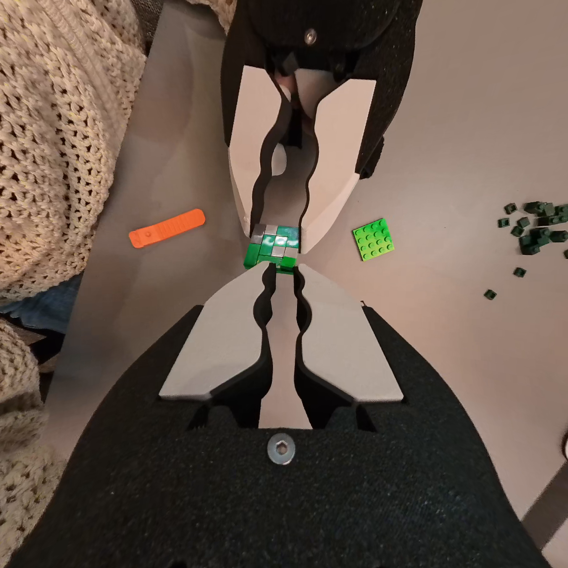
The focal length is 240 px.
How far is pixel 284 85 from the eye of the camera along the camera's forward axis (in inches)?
5.74

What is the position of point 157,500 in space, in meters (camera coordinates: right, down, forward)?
(-0.022, 0.038, 0.042)

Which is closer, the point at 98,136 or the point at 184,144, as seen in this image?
the point at 98,136

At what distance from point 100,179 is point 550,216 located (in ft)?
1.305

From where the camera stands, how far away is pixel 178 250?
237 mm

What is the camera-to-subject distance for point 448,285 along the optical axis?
0.240m

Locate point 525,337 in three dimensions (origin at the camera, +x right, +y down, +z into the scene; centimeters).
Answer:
(25.1, 5.5, 24.8)

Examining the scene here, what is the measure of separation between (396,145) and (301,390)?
0.238 meters

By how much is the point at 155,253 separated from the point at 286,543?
9.76 inches

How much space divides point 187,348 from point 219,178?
19.5 centimetres

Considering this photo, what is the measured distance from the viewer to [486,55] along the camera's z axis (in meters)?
0.207

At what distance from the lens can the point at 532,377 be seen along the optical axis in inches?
10.06

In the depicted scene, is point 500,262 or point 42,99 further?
point 500,262

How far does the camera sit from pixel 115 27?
18.4 centimetres

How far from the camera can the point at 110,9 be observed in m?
0.173

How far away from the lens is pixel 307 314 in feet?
0.305

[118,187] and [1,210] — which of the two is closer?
[1,210]

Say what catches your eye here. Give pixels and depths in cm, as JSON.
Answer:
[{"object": "bright green square plate", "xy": [373, 239], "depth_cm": 23.1}, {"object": "block", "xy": [269, 243], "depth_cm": 15.4}, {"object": "orange brick separator", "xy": [167, 228], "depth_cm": 22.8}]
